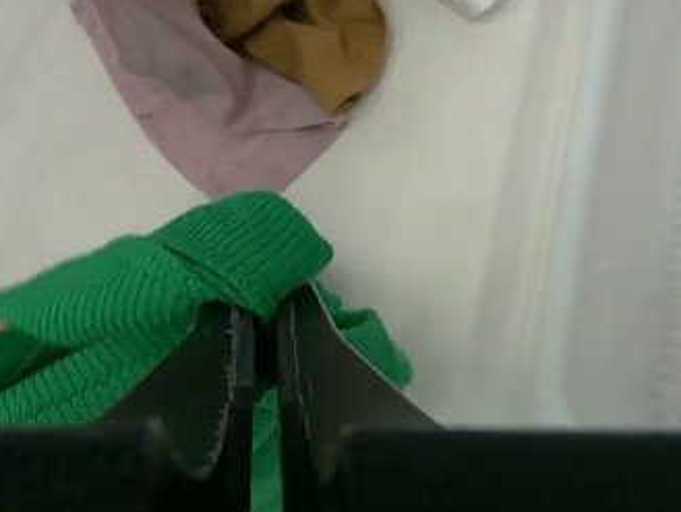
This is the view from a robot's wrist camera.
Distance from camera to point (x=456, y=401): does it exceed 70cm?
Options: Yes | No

No

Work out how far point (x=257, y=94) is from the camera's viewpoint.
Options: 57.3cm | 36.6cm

57.3cm

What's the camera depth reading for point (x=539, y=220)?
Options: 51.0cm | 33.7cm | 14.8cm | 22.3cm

51.0cm

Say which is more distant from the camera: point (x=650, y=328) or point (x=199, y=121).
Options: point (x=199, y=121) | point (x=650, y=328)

point (x=199, y=121)

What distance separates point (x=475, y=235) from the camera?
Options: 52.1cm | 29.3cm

52.1cm

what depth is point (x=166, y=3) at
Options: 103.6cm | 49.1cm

49.1cm

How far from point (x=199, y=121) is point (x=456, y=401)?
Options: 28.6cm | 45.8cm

28.6cm

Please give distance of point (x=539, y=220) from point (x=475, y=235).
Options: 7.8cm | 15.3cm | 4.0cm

4.0cm

